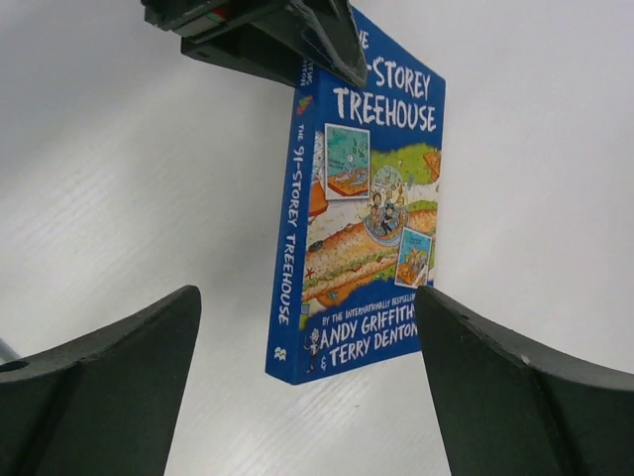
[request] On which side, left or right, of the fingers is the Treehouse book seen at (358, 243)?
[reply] right
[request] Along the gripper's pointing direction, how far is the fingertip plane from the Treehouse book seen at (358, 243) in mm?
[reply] 57
